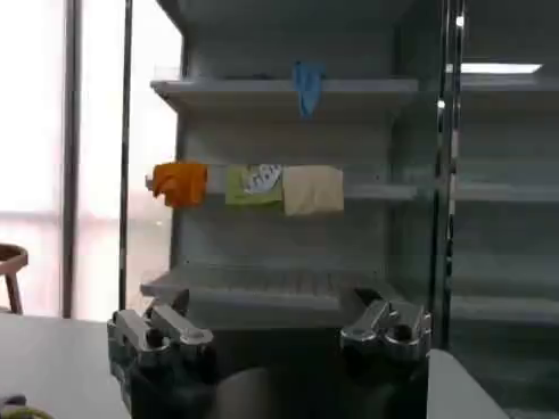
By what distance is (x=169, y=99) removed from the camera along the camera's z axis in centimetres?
141.6

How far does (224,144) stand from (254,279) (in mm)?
605

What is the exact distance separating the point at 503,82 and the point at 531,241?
2.116 ft

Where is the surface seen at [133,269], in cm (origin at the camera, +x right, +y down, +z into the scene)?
(-73.7, 30.2, 185.7)

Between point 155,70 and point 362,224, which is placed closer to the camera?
point 362,224

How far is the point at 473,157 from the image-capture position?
1429 millimetres

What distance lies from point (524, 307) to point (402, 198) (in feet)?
1.64

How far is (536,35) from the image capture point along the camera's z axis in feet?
4.11

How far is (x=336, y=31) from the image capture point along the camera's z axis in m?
1.59

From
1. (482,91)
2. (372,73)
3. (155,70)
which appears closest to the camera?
(482,91)

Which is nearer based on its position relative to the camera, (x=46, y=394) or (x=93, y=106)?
(x=46, y=394)

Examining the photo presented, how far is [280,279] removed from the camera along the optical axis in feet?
4.66

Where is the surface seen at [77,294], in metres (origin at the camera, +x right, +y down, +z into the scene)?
(-1.074, 0.451, 1.930)

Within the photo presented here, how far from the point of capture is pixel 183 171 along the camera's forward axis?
1238 millimetres

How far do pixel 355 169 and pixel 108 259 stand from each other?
131.3cm

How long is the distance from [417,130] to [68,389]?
1176 millimetres

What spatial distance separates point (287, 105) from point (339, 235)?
0.56 meters

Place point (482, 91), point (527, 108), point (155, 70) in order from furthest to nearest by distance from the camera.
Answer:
point (155, 70) > point (527, 108) > point (482, 91)

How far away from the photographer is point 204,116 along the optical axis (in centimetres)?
162.6

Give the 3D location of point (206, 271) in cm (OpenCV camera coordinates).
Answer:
(-29.4, 24.8, 149.5)

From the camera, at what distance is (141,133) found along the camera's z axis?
73.39 inches

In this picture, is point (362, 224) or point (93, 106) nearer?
point (362, 224)

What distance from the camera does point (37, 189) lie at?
6.507 ft
